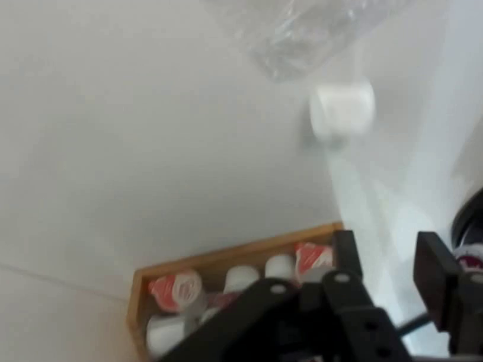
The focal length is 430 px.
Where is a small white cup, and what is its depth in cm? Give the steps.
Location: (344, 111)
Endpoints: (309, 114), (375, 108)
Size in the image = √((375 - 309)² + (114 - 108)²) = 66 px
Physical size ≈ 4.0 cm
Distance = focal length × physical size / size in the image = 430 × 4.0 / 66 = 26.1 cm
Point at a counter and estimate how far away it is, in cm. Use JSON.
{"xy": [73, 149], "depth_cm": 25.5}
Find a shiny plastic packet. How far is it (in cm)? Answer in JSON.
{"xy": [306, 35], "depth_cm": 22.3}
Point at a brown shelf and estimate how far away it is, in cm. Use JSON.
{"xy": [243, 250], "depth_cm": 33.4}
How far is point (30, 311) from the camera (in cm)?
31.5
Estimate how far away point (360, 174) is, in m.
0.300
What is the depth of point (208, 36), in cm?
21.7
